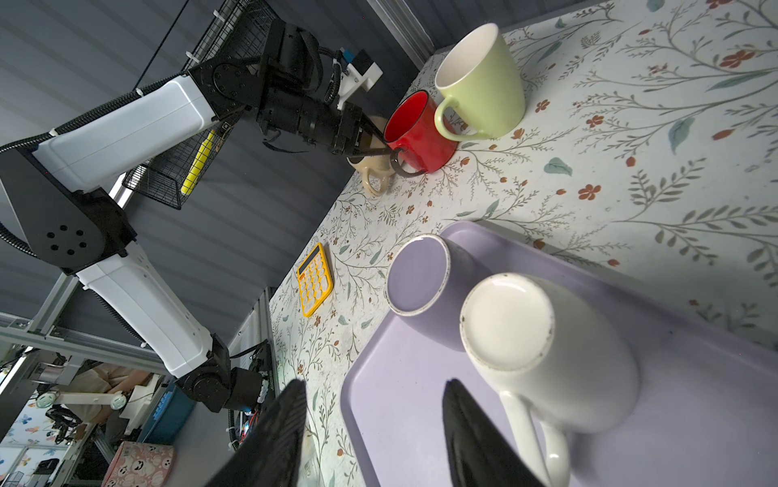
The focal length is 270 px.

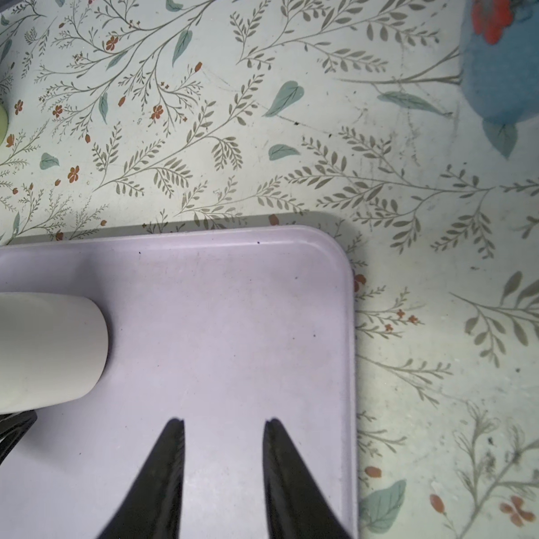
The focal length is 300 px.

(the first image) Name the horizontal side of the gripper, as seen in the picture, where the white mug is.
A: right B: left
A
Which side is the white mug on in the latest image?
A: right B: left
B
